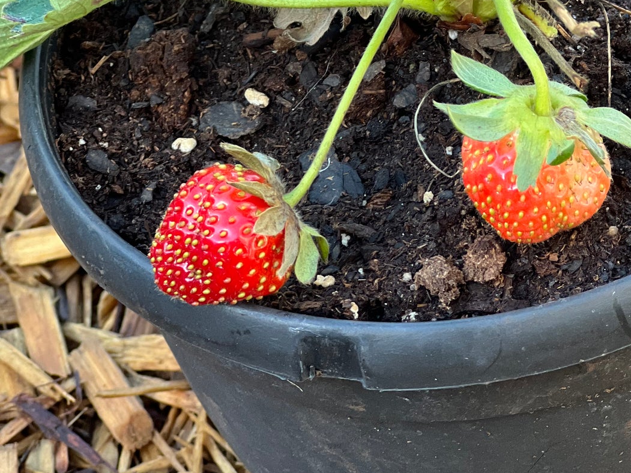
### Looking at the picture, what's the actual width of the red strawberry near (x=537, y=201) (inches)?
~1.2 inches.

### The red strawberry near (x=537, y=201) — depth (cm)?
~39.7 centimeters.

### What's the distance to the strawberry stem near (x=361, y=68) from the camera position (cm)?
~40.6 centimeters.

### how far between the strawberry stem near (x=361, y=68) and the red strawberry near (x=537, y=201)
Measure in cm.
~4.7 centimeters.

